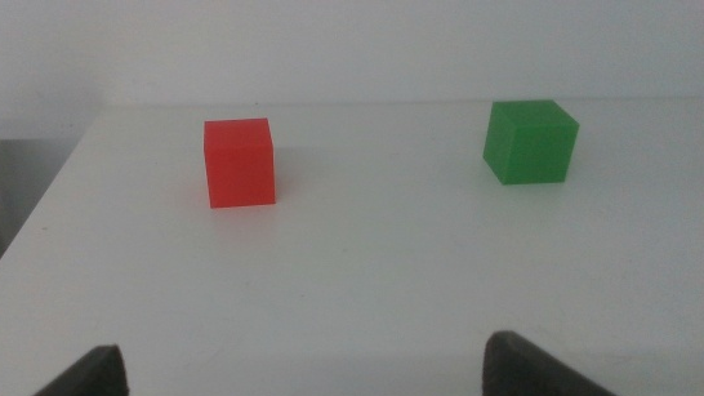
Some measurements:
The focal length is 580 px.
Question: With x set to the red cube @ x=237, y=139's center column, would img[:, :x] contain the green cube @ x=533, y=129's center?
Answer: no

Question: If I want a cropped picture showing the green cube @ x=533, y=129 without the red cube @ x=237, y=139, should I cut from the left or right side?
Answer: left

